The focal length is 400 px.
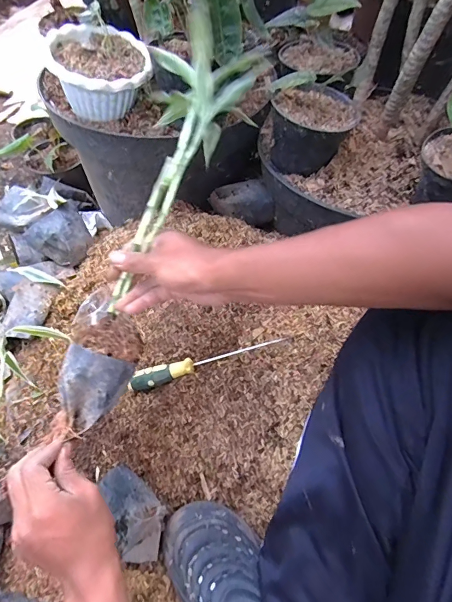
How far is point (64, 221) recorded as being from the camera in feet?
2.25

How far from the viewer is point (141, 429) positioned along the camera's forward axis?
55.3 cm

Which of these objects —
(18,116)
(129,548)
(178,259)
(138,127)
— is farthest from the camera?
(18,116)

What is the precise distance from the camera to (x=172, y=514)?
51.9cm

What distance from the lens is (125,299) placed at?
442 mm

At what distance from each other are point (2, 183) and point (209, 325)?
0.71 meters

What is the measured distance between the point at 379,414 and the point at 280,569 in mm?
198

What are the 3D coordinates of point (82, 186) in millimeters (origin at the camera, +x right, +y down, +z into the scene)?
(-303, -242, 827)

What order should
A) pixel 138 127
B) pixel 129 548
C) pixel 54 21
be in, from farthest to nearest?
pixel 54 21
pixel 138 127
pixel 129 548

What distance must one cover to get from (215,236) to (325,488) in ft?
1.31

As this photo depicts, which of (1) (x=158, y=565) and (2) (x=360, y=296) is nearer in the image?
(2) (x=360, y=296)

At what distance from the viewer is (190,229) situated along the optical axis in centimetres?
64.8

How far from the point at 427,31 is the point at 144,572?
722 mm

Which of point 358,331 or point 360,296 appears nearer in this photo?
point 360,296

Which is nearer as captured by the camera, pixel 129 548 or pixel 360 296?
pixel 360 296

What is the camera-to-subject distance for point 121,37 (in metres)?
0.58

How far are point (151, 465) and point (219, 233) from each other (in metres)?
0.36

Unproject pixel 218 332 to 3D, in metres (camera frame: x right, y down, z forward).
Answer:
(-0.012, 0.046, 0.579)

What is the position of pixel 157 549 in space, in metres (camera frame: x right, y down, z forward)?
(-0.083, 0.301, 0.489)

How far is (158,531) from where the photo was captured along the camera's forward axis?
0.48 m

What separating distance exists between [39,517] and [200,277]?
0.26 m

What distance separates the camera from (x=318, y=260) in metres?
0.34

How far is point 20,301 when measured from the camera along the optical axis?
634 millimetres
